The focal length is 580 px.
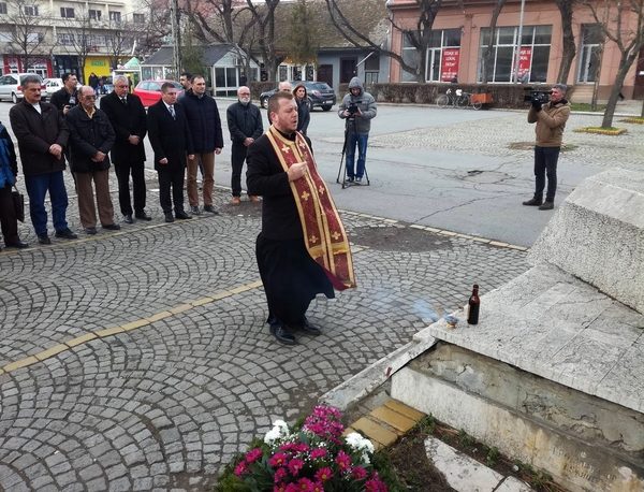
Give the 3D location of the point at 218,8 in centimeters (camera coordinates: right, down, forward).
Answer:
(-721, -1654, 4012)

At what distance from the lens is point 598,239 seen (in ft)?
13.2

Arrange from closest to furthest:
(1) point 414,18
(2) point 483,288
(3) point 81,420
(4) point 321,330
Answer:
(3) point 81,420
(4) point 321,330
(2) point 483,288
(1) point 414,18

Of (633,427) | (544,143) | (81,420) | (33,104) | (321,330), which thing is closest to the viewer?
(633,427)

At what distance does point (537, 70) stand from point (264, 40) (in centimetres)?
1837

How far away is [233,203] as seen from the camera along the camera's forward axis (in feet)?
31.5

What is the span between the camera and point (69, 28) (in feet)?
197

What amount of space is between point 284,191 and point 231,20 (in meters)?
43.9

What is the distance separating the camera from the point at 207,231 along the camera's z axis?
26.1 feet

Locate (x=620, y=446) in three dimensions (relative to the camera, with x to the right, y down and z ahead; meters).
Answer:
(1.36, 0.91, 2.63)

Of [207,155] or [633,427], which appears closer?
[633,427]

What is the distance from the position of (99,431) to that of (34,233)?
5.20m

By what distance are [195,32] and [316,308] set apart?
43259 mm

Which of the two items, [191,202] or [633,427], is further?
[191,202]

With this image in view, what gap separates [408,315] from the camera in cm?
518

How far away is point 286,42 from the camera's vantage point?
39.3 metres

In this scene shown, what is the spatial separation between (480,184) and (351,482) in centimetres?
942

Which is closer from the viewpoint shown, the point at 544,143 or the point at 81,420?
the point at 81,420

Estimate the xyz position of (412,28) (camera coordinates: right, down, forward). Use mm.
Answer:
(6256, -14992, 39781)

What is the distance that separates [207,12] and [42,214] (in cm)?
4249

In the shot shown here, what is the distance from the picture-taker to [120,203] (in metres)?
8.53

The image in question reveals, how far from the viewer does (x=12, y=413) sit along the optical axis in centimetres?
372

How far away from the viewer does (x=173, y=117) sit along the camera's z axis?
8234 millimetres
